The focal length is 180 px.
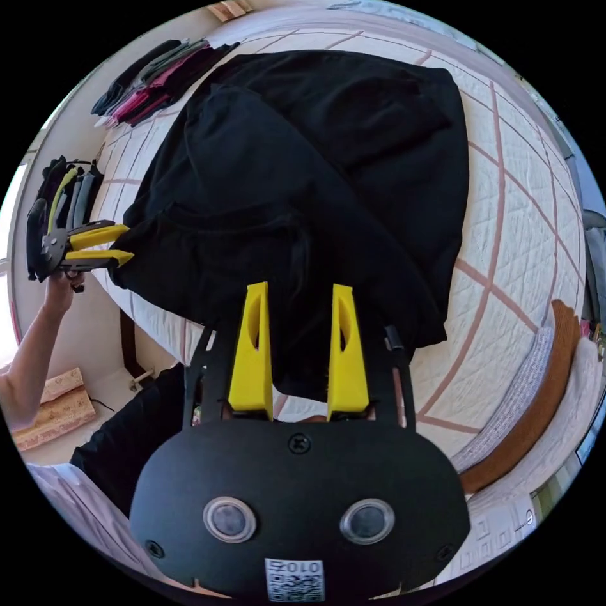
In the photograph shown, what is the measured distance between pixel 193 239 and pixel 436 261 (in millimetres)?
278

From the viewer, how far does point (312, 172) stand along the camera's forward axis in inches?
6.00

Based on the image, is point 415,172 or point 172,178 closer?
point 415,172

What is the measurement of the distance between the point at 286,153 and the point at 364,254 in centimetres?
13.7

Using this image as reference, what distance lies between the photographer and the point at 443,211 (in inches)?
5.37

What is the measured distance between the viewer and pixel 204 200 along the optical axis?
18.0 centimetres

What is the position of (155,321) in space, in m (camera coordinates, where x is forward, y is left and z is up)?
(0.249, 0.258, -0.030)

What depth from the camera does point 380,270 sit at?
0.519 feet

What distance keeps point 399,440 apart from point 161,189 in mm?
372

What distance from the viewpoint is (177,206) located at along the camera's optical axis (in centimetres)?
18.9

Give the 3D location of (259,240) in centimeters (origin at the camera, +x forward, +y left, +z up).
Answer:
(18.0, 4.6, 6.6)

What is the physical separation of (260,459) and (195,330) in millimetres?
229

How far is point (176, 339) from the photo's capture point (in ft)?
0.788

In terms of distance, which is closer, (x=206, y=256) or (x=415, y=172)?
(x=415, y=172)

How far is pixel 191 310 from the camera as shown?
210 millimetres

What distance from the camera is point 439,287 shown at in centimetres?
14.9

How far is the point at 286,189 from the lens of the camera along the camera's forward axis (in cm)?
16.2

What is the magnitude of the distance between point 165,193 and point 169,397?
420mm

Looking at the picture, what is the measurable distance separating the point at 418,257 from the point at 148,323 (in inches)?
16.64

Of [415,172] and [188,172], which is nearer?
[415,172]

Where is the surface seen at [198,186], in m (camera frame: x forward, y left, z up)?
(0.180, 0.135, 0.152)
